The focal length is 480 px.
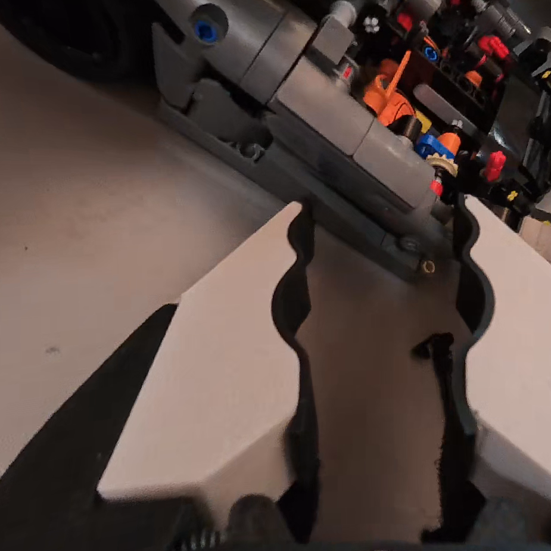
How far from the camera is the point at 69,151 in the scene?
0.482ft

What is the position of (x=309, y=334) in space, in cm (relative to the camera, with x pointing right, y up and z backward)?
(1.3, -1.9, -15.7)

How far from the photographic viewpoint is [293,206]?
0.125 metres

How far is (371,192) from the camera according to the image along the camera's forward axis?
0.133 meters

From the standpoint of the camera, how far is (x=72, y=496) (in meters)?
0.070

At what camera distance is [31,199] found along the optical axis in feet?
0.464

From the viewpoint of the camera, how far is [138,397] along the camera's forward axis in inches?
3.21

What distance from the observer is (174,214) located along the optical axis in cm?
15.2

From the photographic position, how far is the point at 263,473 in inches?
2.83

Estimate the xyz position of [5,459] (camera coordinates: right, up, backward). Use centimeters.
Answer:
(-5.7, -4.1, -12.7)

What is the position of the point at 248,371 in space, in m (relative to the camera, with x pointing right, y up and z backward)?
(-0.003, -0.015, -0.082)

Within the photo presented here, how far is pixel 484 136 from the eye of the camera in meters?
0.158
